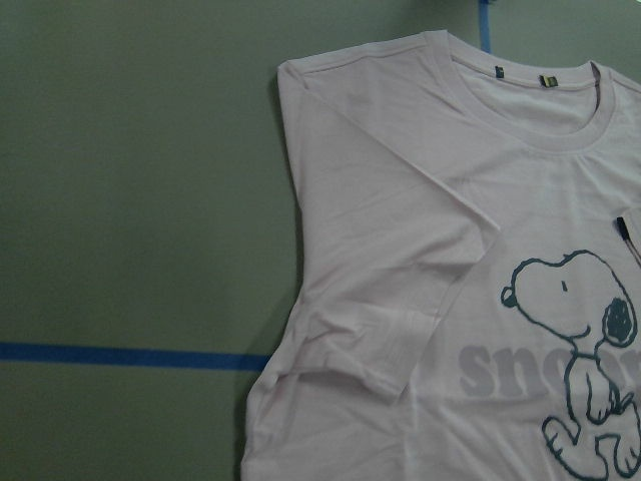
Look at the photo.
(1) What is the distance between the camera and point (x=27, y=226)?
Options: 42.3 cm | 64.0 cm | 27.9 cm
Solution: 27.9 cm
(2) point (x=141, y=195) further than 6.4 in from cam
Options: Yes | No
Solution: Yes
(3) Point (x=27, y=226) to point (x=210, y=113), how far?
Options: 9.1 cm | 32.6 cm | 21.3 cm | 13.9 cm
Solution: 13.9 cm
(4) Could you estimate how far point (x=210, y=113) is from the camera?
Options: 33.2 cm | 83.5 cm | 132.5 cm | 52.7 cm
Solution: 33.2 cm
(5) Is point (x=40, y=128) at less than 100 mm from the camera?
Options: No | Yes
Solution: No
